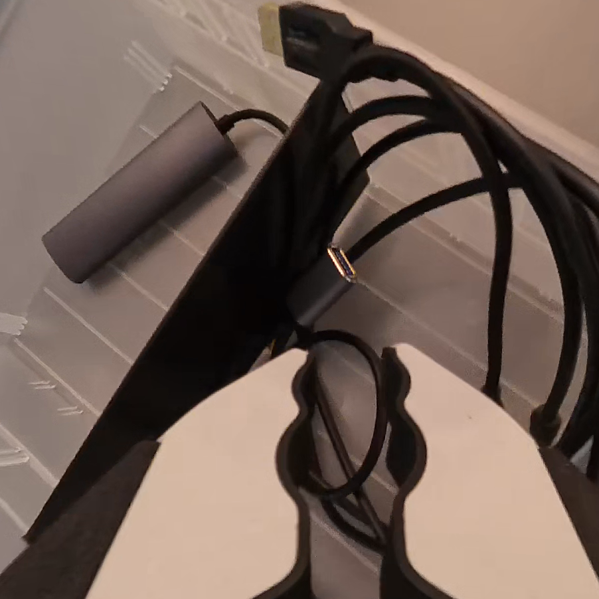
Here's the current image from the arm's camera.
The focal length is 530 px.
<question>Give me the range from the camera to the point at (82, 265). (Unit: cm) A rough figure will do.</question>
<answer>30</answer>
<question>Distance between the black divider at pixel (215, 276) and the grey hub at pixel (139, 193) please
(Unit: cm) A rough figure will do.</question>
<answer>11</answer>
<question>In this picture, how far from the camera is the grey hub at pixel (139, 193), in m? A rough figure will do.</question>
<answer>0.28</answer>
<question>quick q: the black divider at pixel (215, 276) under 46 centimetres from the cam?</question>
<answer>yes</answer>
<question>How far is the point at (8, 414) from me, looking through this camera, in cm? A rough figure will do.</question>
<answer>26</answer>
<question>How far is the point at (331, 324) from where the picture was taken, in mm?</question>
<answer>254</answer>
